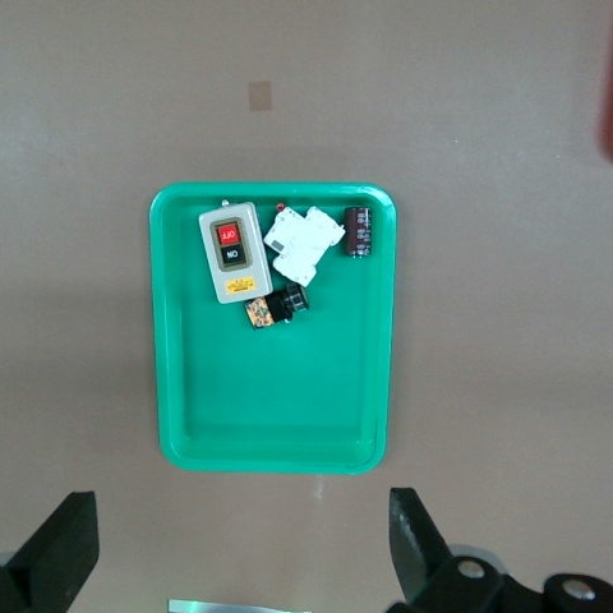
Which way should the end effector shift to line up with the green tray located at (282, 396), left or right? right
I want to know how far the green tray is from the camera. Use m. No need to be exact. 0.59
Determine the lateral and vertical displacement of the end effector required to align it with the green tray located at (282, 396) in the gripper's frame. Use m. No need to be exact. right by 0.02, down by 0.08
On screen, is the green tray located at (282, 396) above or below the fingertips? above
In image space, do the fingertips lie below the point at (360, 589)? no
